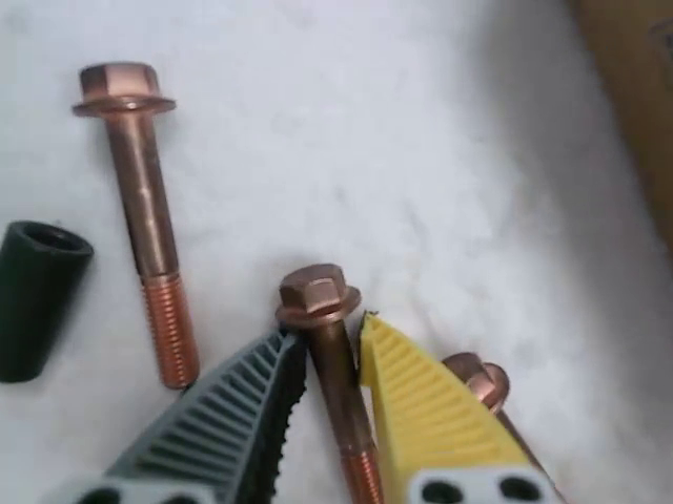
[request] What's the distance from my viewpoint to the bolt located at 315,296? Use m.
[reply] 0.104
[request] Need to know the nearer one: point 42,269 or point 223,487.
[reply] point 223,487
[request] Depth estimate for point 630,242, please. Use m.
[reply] 0.119
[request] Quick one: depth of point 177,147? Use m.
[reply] 0.113
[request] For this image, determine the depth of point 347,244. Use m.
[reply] 0.117
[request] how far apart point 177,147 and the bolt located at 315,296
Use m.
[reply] 0.049
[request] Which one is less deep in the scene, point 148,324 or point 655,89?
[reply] point 655,89
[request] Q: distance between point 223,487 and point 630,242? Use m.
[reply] 0.109
